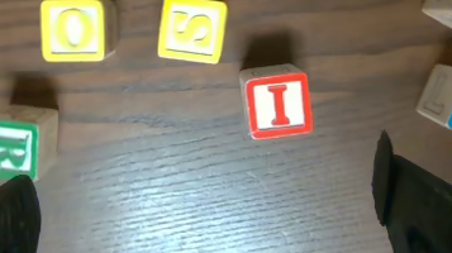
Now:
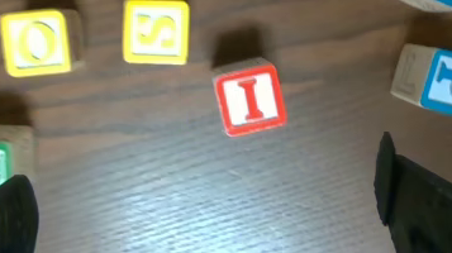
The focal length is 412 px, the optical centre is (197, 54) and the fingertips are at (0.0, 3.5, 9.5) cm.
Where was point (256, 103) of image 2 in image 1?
[284, 109]
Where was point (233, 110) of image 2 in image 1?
[260, 114]
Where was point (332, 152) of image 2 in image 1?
[352, 164]
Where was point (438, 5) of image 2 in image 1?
out of view
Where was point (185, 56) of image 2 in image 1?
[218, 56]
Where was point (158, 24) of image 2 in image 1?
[195, 23]
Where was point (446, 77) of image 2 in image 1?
out of view
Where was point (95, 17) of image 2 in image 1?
[130, 8]
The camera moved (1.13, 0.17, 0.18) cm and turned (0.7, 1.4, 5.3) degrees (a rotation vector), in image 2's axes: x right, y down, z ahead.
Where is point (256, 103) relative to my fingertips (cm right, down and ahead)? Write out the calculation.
Match in image 1: (284, 109)
Lens distortion: small
Without the rotation = (284, 109) rotated by (-0.7, -1.4, -5.3) degrees = (279, 106)
Disparity in x = 279 - 256 = 23 px
Pixels from centre = 279 - 197 = 82 px
Depth = (focal length · move right - pixels from centre · move ahead) / disparity = (412 · 1.13 - 82 · 0.18) / 23 = (465.56 - 14.76) / 23 = 450.8 / 23 = 19.6 cm
Right of the camera = (x - centre x) · depth / focal length = (256 - 197) · 19.6 / 412 = 2.8 cm
Down from the camera = (y - centre y) · depth / focal length = (103 - 54) · 19.6 / 412 = 2.3 cm
From the fingertips = (right, down, depth) - fingertips = (2.8, 2.3, 19.6) - (0.0, 3.5, 9.5) = (2.8, -1.2, 10.1) cm
Between the fingers? no
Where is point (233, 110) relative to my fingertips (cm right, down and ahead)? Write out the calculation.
Match in image 1: (260, 114)
Lens distortion: small
Without the rotation = (260, 114) rotated by (-0.7, -1.4, -5.3) degrees = (255, 113)
Disparity in x = 255 - 233 = 22 px
Pixels from centre = 255 - 197 = 58 px
Depth = (focal length · move right - pixels from centre · move ahead) / disparity = (412 · 1.13 - 58 · 0.18) / 22 = (465.56 - 10.44) / 22 = 455.12 / 22 = 20.7 cm
Right of the camera = (x - centre x) · depth / focal length = (233 - 197) · 20.7 / 412 = 1.8 cm
Down from the camera = (y - centre y) · depth / focal length = (110 - 54) · 20.7 / 412 = 2.8 cm
From the fingertips = (right, down, depth) - fingertips = (1.8, 2.8, 20.7) - (0.0, 3.5, 9.5) = (1.8, -0.7, 11.2) cm
Between the fingers? no
